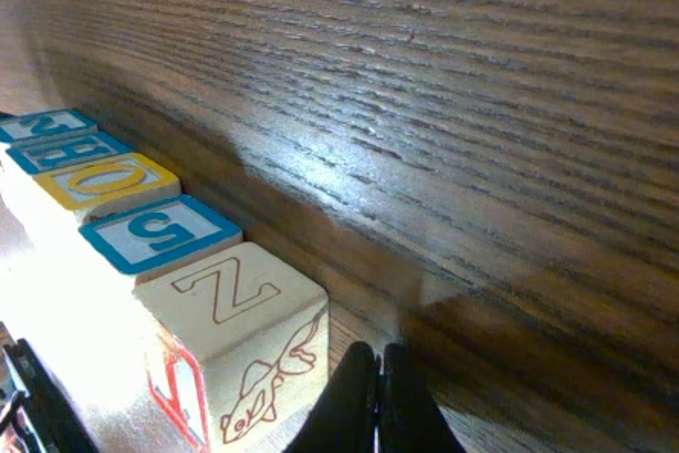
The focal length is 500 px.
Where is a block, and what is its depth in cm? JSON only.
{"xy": [237, 334], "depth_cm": 9.2}
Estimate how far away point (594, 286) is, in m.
0.065
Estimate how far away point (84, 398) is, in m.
0.363
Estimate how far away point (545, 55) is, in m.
0.061
